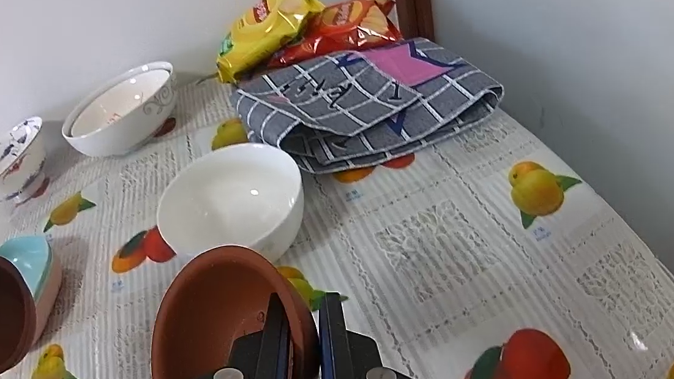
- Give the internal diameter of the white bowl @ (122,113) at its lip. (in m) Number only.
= 0.18
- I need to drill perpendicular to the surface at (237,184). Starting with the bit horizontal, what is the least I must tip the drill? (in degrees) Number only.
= 46
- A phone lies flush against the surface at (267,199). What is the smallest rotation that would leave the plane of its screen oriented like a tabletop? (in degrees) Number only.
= 49
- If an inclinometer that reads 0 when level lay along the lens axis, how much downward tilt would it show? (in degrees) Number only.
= 45
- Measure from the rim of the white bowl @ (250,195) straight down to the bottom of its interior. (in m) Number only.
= 0.05
